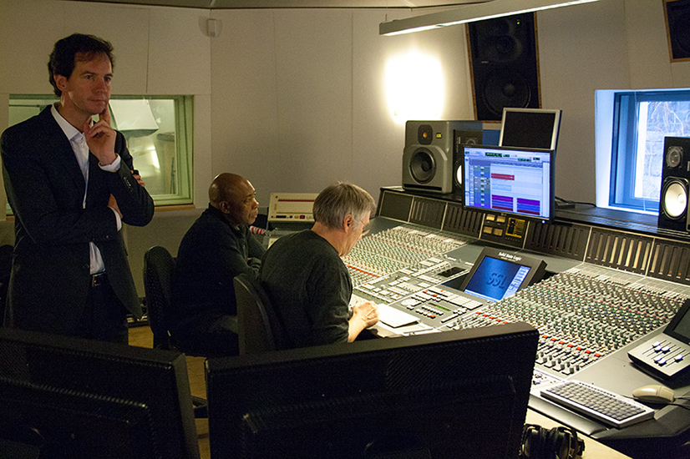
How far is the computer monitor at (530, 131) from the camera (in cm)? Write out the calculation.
Endpoints: (500, 129), (559, 129)
Physical size ≈ 30.5 cm
Apparent size = 559 − 500 = 59 px
Focal length ≈ 590 px
Distance from the camera = focal length × physical size ÷ apparent size = 590 × 30.5 ÷ 59 = 305.0 cm
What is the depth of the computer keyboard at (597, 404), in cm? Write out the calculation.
Endpoints: (549, 386), (645, 421)
Physical size ≈ 24.4 cm
Apparent size = √((645 − 549)² + (421 − 386)²) = 102 px
Distance from the camera = focal length × physical size ÷ apparent size = 590 × 24.4 ÷ 102 = 141.1 cm
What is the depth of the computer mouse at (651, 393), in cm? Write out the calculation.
Endpoints: (632, 394), (674, 394)
Physical size ≈ 10.3 cm
Apparent size = 674 − 632 = 42 px
Distance from the camera = focal length × physical size ÷ apparent size = 590 × 10.3 ÷ 42 = 144.7 cm
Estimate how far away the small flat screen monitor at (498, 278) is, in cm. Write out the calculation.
Endpoints: (473, 265), (539, 280)
Physical size ≈ 27.1 cm
Apparent size = √((539 − 473)² + (280 − 265)²) = 68 px
Distance from the camera = focal length × physical size ÷ apparent size = 590 × 27.1 ÷ 68 = 235.1 cm
